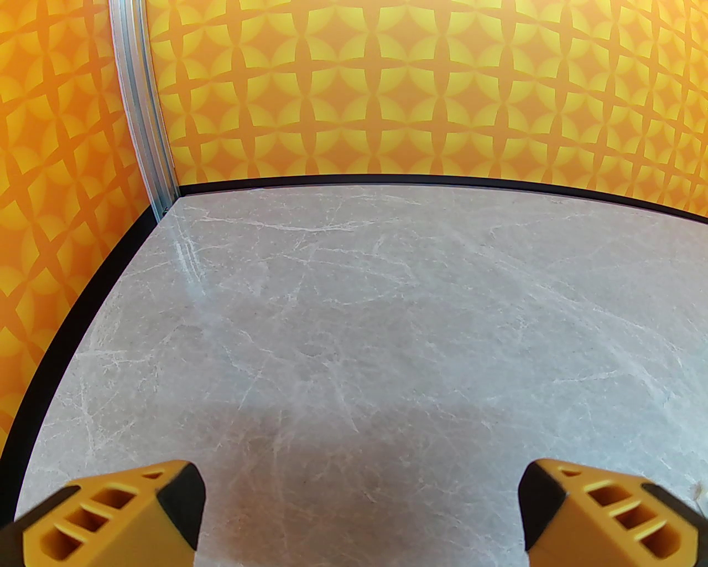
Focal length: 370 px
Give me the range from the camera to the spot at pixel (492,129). 38.3 cm
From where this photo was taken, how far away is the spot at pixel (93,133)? 29.5 cm
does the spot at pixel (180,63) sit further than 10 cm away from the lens yes
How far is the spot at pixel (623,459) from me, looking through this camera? 15.9 cm
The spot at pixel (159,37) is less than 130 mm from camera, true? no
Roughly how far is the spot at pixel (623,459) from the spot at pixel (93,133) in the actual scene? 54.3 cm
